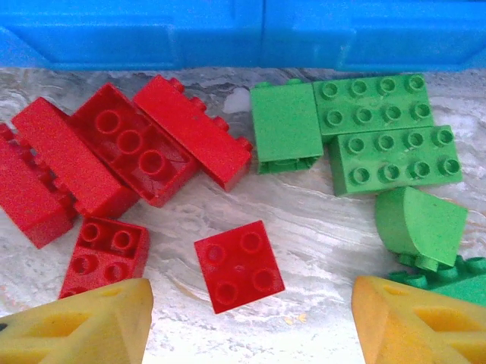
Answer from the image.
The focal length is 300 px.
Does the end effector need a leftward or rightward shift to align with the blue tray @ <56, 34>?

Left

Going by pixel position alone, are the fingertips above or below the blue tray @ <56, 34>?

Below

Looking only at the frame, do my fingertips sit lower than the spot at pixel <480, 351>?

No

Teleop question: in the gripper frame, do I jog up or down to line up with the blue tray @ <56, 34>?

Up

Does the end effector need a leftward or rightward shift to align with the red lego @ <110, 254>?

Left

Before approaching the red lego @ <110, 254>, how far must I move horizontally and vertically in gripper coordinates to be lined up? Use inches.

2.7 inches to the left / 0.9 inches down

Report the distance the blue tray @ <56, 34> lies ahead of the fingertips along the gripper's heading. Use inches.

3.1 inches

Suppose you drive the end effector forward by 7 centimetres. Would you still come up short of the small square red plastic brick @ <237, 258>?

No

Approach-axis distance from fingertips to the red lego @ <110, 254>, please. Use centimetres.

4.5 centimetres

